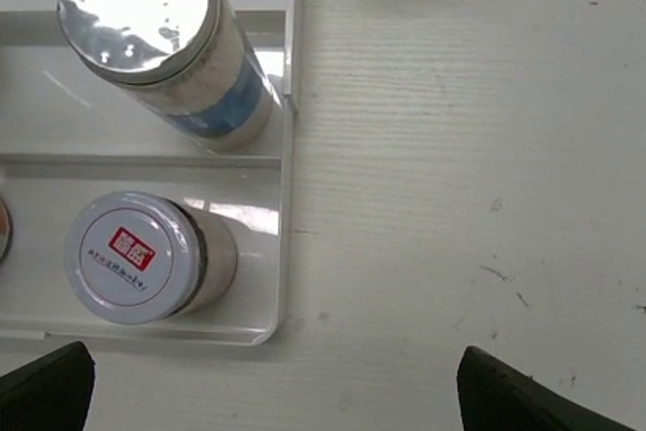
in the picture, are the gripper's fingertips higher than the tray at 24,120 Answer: no
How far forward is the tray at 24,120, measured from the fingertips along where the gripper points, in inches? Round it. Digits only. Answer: 9
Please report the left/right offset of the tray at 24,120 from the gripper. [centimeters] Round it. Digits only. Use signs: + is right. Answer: -17
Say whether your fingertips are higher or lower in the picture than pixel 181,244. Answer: lower
